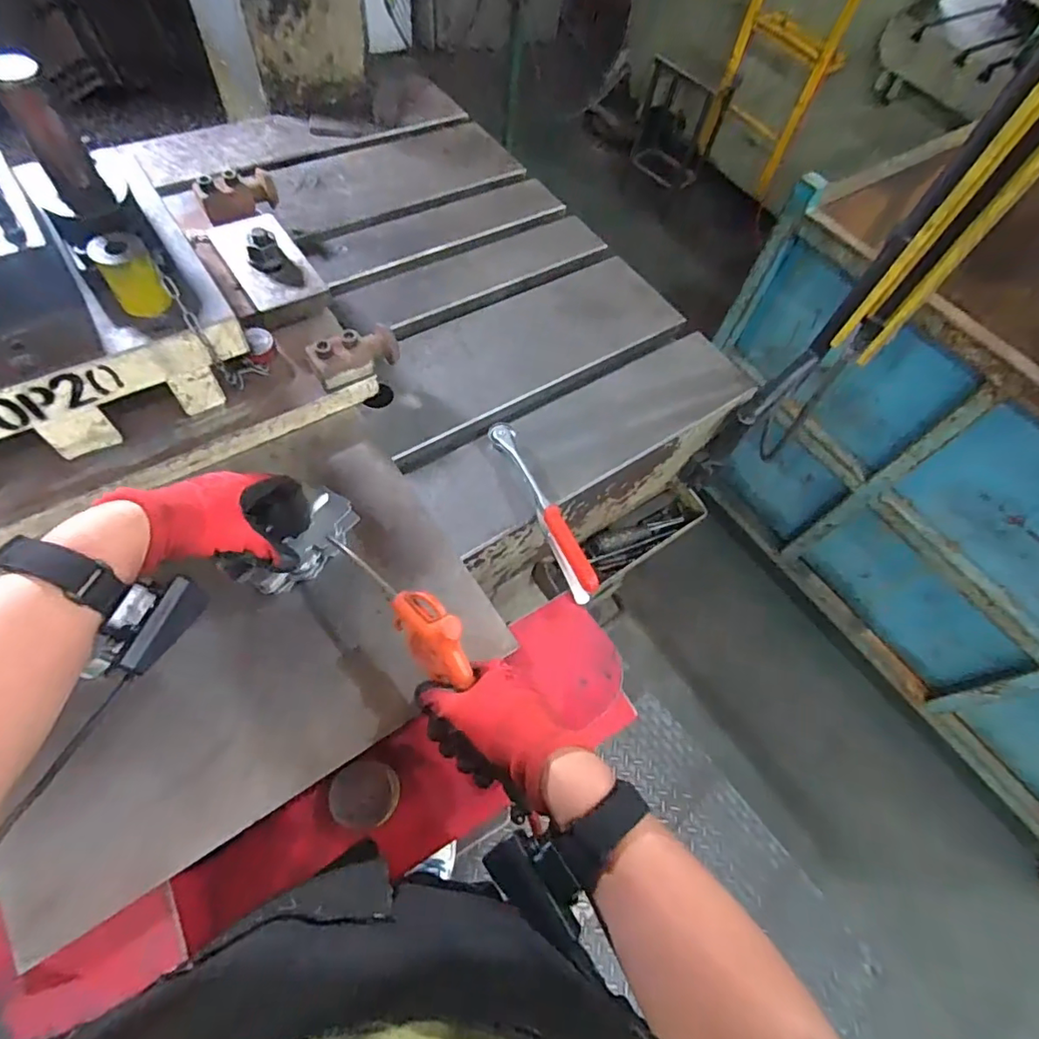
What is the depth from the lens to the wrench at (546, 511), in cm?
57.9
